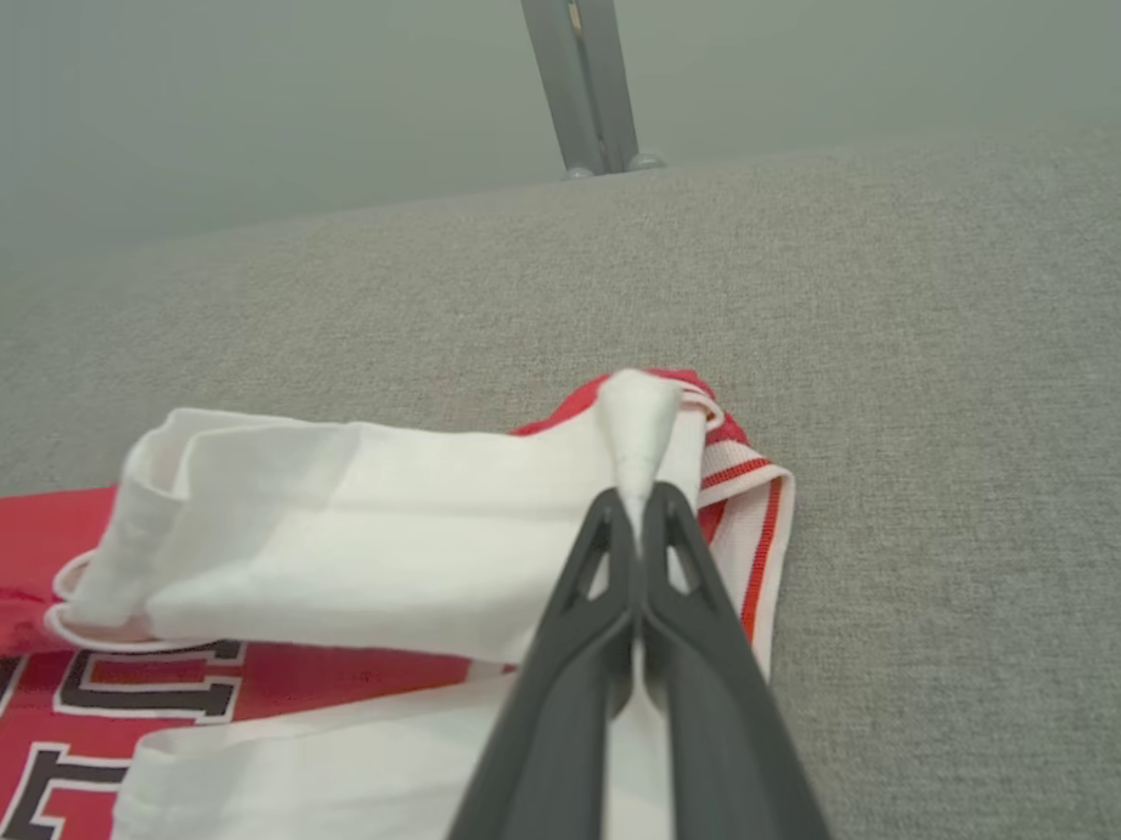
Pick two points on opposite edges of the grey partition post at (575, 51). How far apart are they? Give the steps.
Actual size ≈ 7.2 cm
Opposite edges: (538, 62), (617, 41)
Size in the image = sqrt((617 - 538)^2 + (62 - 41)^2) = 82 px
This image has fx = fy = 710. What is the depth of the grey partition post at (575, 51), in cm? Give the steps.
Depth = focal length * actual size / size in the image = 710 * 7.2 / 82 = 62.3 cm
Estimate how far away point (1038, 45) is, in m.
0.569
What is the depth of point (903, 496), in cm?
19.2
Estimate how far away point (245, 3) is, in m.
0.601
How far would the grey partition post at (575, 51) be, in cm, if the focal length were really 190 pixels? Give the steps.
Depth = focal length * actual size / size in the image = 190 * 7.2 / 82 = 16.7 cm
